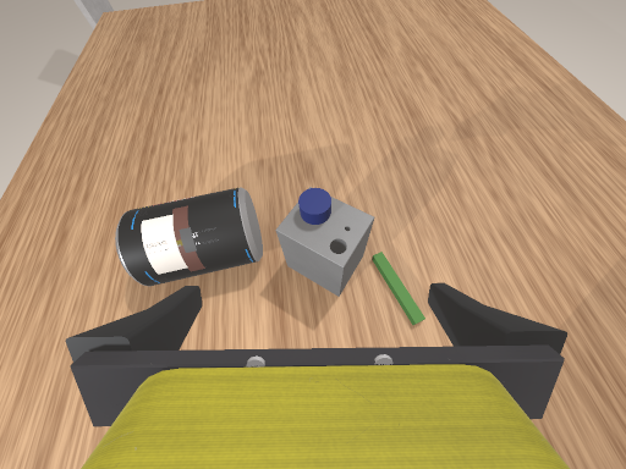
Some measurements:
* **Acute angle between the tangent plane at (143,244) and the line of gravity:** 60 degrees
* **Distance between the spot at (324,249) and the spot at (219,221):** 0.09 meters
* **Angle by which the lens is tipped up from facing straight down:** 29 degrees
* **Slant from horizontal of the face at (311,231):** 1 degree
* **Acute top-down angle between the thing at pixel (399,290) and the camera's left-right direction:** 66 degrees
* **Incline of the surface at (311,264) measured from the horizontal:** 90 degrees
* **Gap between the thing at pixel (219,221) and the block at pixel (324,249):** 0.02 meters
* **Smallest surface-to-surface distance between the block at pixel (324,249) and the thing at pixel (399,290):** 0.01 meters
